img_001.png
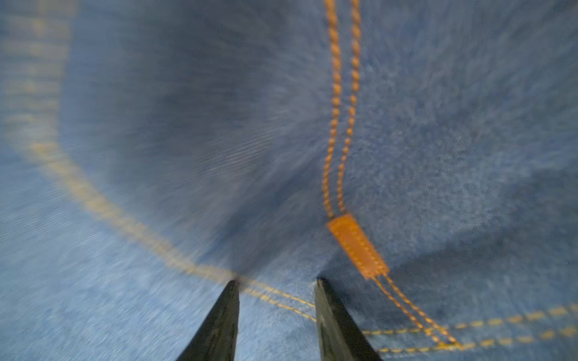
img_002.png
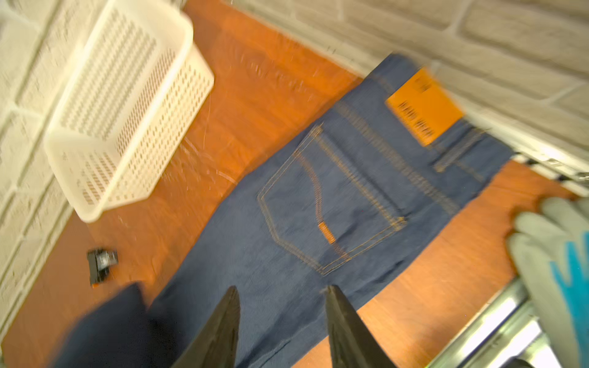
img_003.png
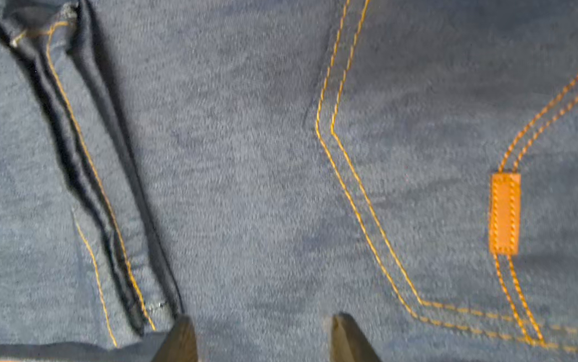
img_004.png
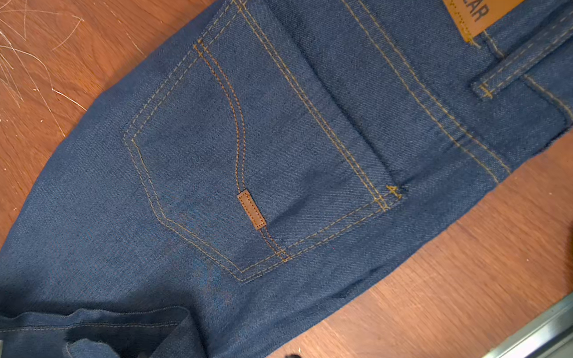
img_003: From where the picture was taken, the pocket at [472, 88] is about 0.131 m away.
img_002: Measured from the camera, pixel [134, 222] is 0.452 m away.
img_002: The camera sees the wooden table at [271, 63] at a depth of 0.363 m.
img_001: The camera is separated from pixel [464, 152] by 0.064 m.
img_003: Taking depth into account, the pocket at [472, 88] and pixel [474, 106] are 0.006 m apart.
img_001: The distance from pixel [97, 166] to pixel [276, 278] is 0.093 m.
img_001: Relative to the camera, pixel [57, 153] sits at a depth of 0.075 m.
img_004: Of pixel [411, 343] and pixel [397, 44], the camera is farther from pixel [411, 343].
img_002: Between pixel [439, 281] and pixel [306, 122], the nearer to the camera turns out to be pixel [439, 281].
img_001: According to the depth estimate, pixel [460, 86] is 0.058 m from the camera.
